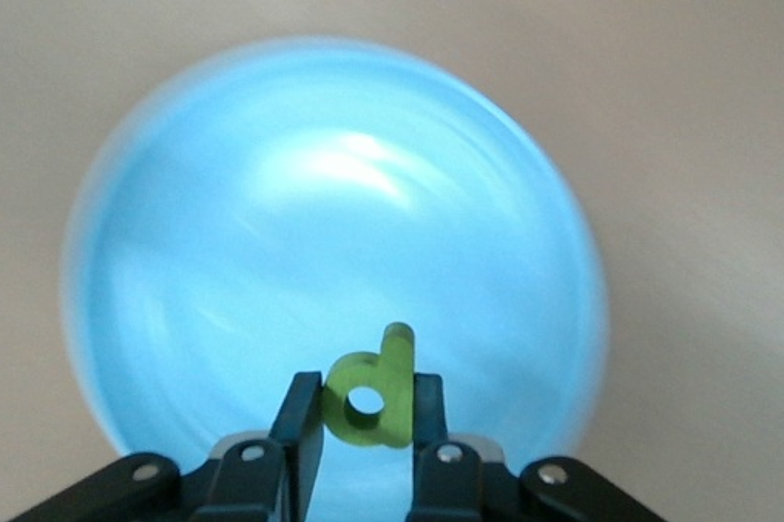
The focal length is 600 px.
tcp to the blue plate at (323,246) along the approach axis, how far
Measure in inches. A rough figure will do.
Close to 3 in.
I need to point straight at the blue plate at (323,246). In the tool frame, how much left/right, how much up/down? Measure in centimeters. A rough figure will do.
You'd move 2 cm to the left and 4 cm up.
